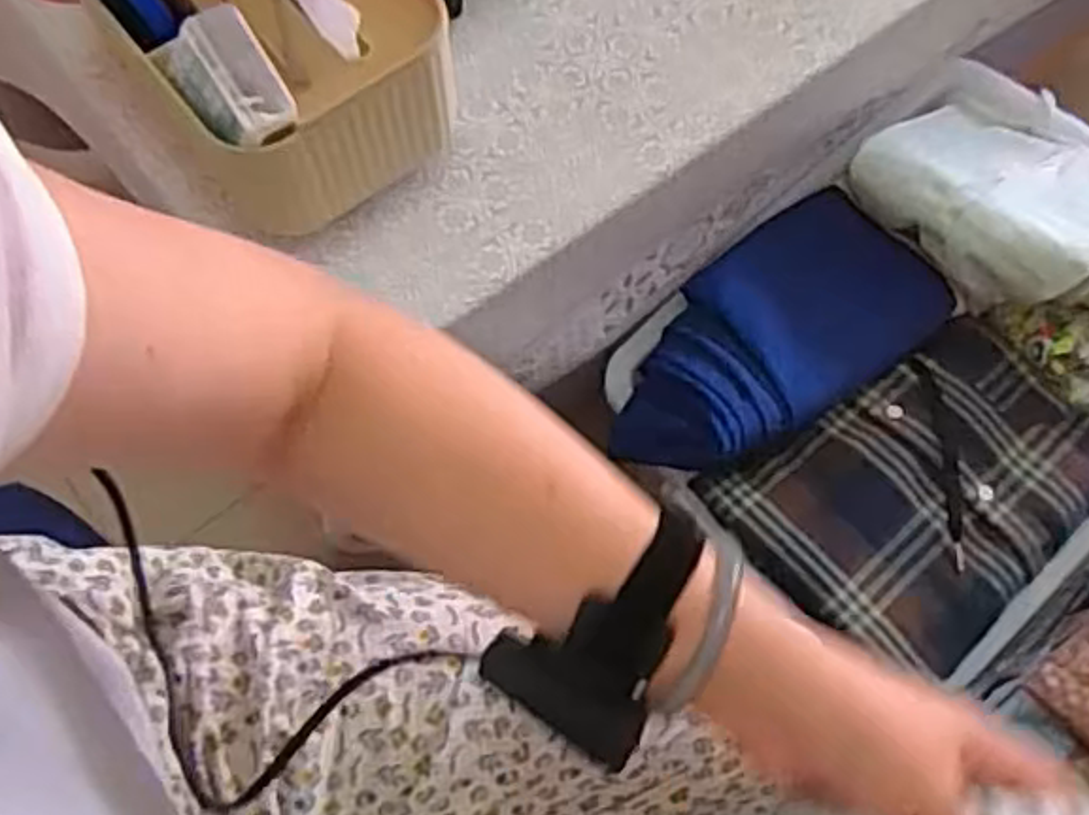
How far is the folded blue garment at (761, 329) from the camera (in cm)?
80.8
